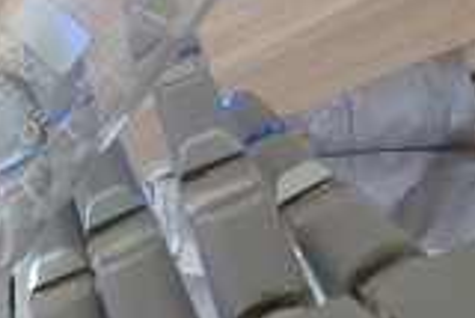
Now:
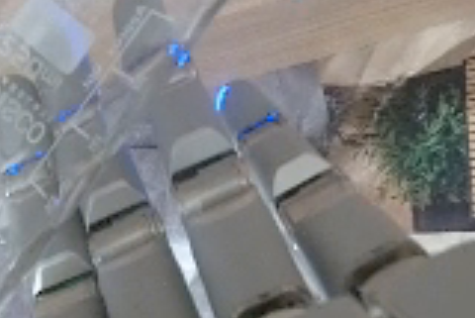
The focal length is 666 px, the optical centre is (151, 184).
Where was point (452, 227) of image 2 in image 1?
out of view
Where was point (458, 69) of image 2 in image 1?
out of view
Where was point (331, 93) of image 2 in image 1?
out of view
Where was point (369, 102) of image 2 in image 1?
out of view
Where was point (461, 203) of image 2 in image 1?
out of view
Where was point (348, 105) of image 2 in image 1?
out of view
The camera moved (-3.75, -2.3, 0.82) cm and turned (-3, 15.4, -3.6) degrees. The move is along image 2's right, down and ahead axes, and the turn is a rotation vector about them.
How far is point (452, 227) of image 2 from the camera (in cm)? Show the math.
In image 1: out of view, so can't triangulate
Depth by eye ≈ 50.8 cm
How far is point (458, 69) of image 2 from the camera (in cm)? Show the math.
In image 1: out of view, so can't triangulate
Depth by eye ≈ 52.4 cm
